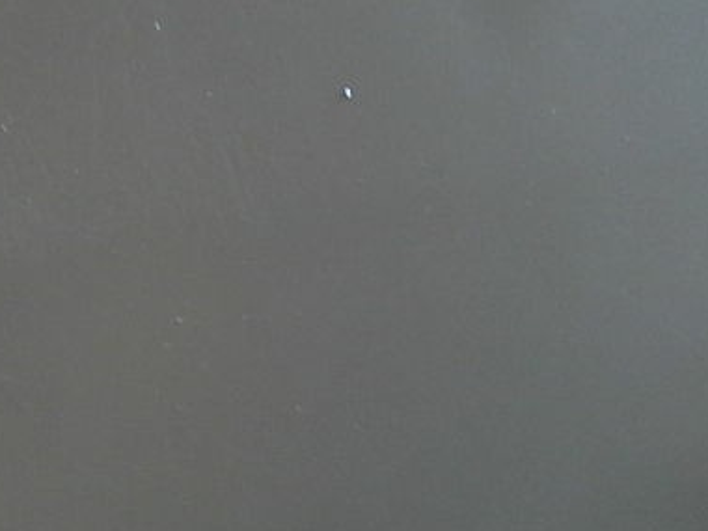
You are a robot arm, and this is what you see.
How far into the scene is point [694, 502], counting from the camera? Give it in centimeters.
Approx. 32.5 cm
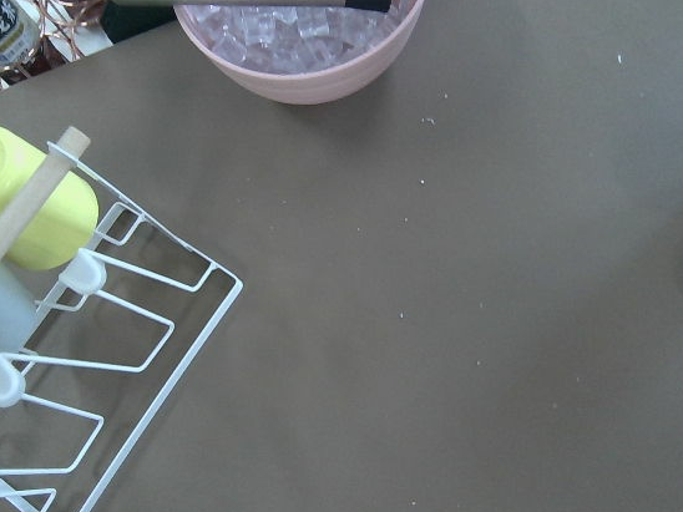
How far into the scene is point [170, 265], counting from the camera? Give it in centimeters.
Approx. 47.9 cm
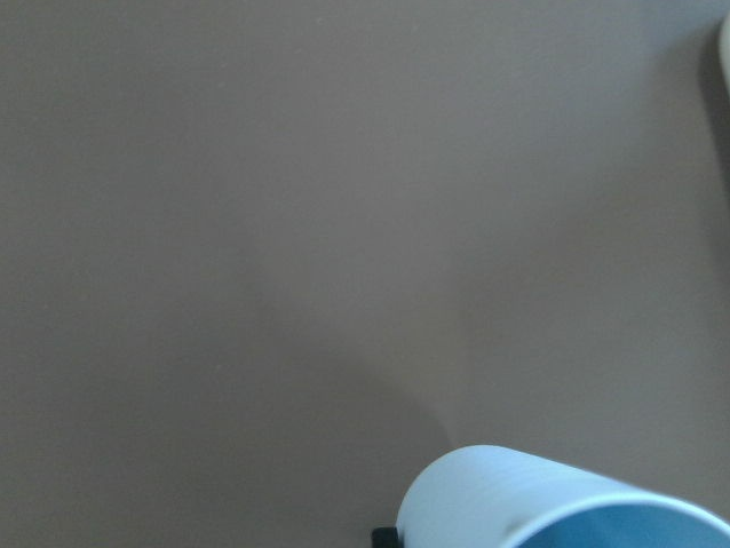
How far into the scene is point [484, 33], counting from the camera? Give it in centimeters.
Approx. 26.8 cm
